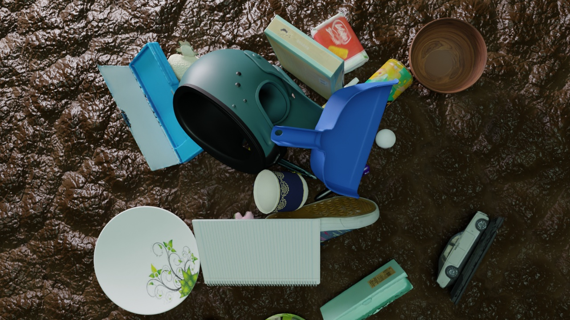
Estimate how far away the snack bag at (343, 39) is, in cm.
84.8
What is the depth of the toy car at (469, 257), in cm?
81.5
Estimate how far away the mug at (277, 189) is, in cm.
83.4
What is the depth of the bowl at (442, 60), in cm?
81.8
